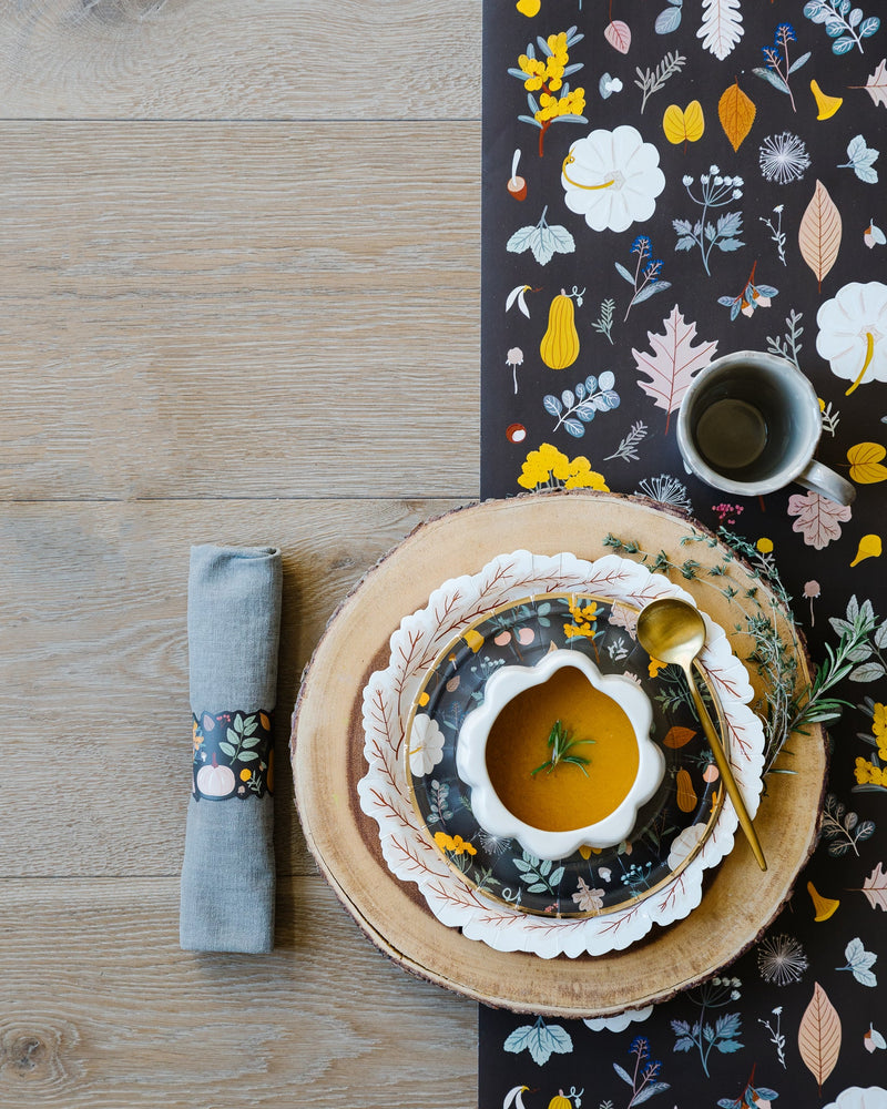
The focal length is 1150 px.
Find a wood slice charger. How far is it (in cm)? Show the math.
Location: (357, 832)
Edge pixels: (384, 561), (685, 987)
Apparent span = sqrt((685 - 384)^2 + (987 - 561)^2) = 522 px
Physical span ≈ 33.9 cm
Depth = focal length * physical span / apparent span = 1150 * 33.9 / 522 = 74.7 cm
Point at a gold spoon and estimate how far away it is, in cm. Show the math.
Location: (682, 648)
Edge pixels: (660, 601), (764, 870)
Apparent span = sqrt((764 - 660)^2 + (870 - 601)^2) = 288 px
Physical span ≈ 18.0 cm
Depth = focal length * physical span / apparent span = 1150 * 18.0 / 288 = 71.9 cm
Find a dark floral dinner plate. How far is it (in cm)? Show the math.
Location: (585, 866)
Edge pixels: (481, 618), (639, 899)
Apparent span = sqrt((639 - 481)^2 + (899 - 618)^2) = 322 px
Physical span ≈ 20.4 cm
Depth = focal length * physical span / apparent span = 1150 * 20.4 / 322 = 72.9 cm
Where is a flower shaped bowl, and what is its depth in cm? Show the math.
Location: (498, 805)
Edge pixels: (456, 750), (664, 767)
Apparent span = sqrt((664 - 456)^2 + (767 - 750)^2) = 209 px
Physical span ≈ 12.7 cm
Depth = focal length * physical span / apparent span = 1150 * 12.7 / 209 = 69.9 cm
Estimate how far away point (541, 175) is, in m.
0.848
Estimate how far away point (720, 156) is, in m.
0.842
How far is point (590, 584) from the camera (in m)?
0.728
